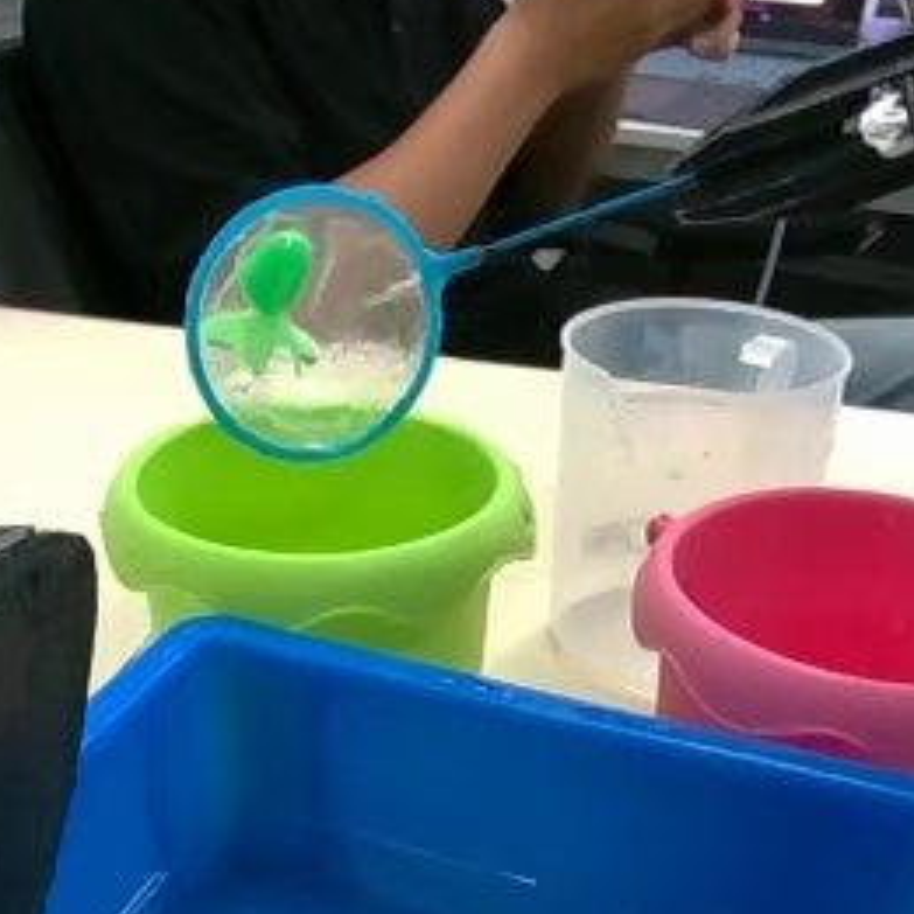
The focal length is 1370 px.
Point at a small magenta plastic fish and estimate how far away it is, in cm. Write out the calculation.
Position in the image: (274, 278)
Edges: (255, 245), (264, 367)
Apparent size = sqrt((264 - 255)^2 + (367 - 245)^2) = 122 px
True size: about 3.1 cm
Distance from the camera = focal length * true size / apparent size = 1370 * 3.1 / 122 = 34.8 cm
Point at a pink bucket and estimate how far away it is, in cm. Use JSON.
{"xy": [824, 621], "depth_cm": 37.9}
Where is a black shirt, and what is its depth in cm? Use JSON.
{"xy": [243, 33], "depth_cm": 95.4}
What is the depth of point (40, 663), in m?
0.09
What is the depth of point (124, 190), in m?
0.96
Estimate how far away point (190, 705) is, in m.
0.32
